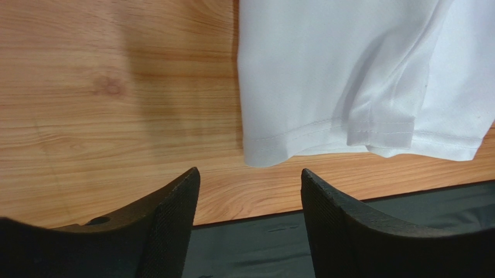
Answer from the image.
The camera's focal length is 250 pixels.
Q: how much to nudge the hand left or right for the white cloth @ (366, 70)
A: right: 7.6 centimeters
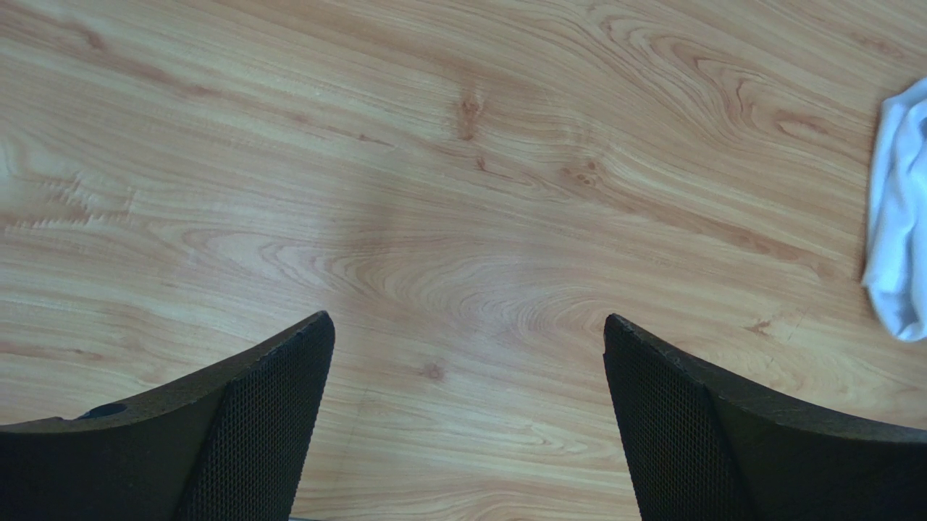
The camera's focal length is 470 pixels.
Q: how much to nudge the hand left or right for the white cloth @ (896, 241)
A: right: 35.4 centimeters
